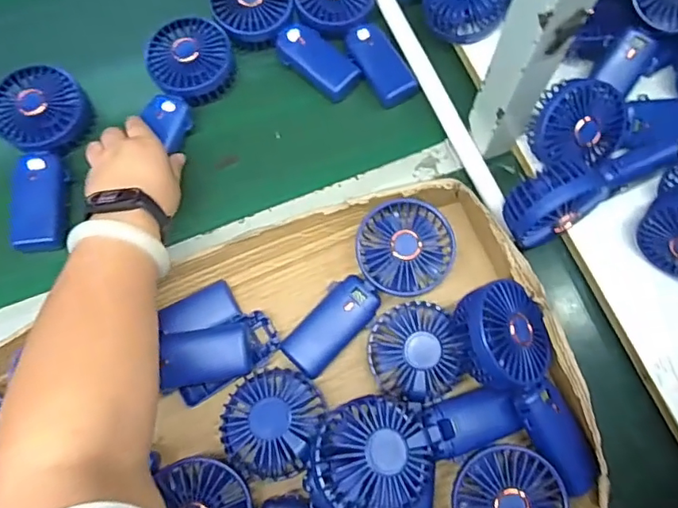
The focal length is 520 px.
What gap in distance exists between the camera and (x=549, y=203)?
421mm

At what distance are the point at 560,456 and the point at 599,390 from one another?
0.323 feet

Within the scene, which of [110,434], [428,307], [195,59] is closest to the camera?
[110,434]

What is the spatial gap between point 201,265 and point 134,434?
6.78 inches

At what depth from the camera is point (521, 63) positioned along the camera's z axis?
0.387m

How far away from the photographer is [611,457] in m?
0.469

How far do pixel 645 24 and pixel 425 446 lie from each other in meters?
0.437

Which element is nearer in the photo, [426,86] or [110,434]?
[110,434]

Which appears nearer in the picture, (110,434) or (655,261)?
(110,434)

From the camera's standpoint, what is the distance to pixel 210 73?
548 mm

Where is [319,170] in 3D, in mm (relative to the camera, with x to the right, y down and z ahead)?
(-20, -88, 553)

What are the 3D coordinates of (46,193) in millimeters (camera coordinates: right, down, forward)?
(-278, -58, 522)

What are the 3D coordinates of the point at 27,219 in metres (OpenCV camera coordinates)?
(-0.288, -0.032, 0.511)

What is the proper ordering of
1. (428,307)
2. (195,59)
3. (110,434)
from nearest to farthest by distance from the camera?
(110,434) < (428,307) < (195,59)

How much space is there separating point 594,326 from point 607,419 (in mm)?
86

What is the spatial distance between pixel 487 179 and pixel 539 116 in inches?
3.09

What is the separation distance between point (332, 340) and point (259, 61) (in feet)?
1.080

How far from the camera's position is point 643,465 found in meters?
0.457

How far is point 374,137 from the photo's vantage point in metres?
0.561

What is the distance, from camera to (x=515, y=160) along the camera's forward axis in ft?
1.726

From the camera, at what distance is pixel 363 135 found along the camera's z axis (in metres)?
0.563

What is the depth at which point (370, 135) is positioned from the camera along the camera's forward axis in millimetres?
562

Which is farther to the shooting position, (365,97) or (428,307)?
(365,97)
